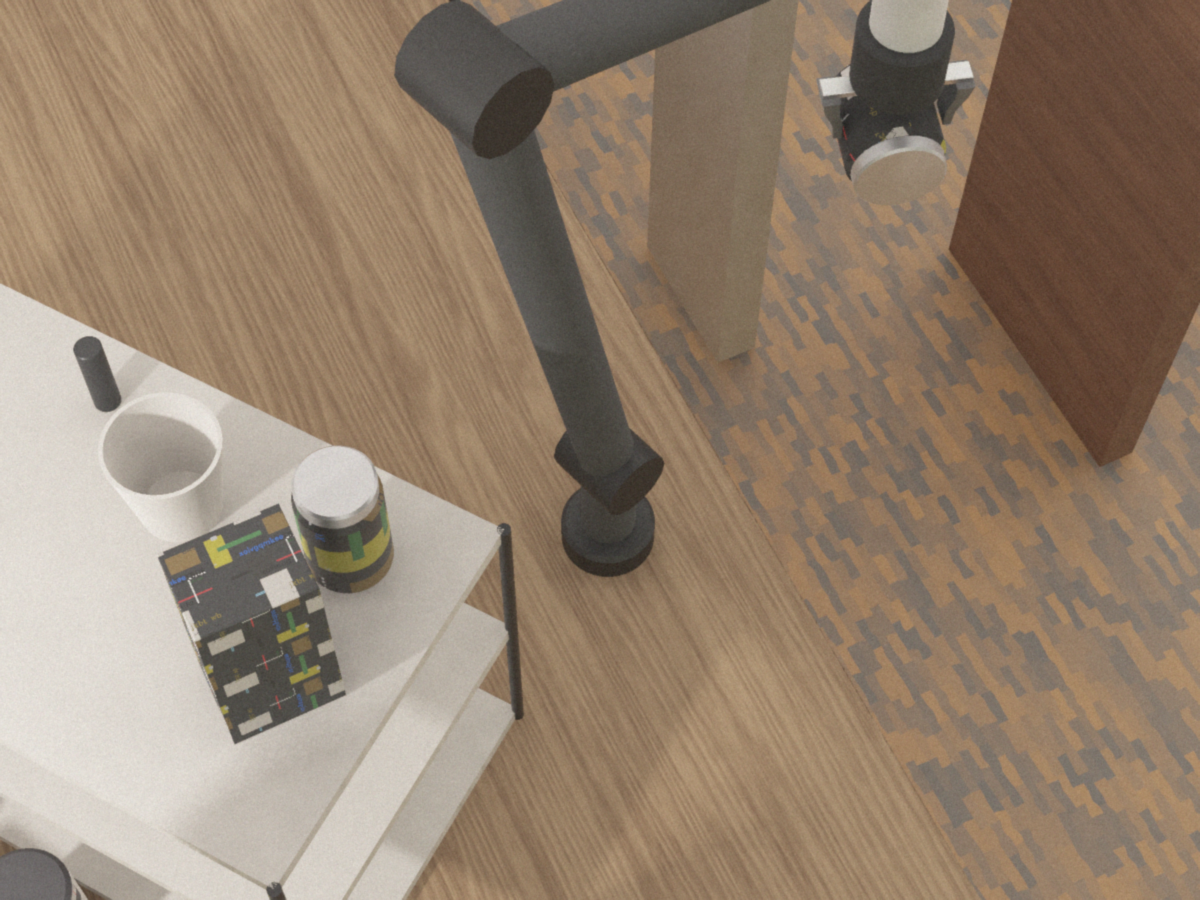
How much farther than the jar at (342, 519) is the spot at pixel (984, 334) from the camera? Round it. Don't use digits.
five feet

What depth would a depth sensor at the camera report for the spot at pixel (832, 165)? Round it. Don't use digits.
ten feet

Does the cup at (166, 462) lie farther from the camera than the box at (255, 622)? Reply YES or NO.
YES

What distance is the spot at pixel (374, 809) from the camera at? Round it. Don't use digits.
five feet

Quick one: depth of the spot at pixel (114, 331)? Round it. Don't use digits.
six feet

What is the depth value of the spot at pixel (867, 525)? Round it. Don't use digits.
nine feet

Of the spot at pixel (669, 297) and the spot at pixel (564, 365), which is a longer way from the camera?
the spot at pixel (669, 297)

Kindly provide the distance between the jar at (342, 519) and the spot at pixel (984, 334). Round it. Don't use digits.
six feet

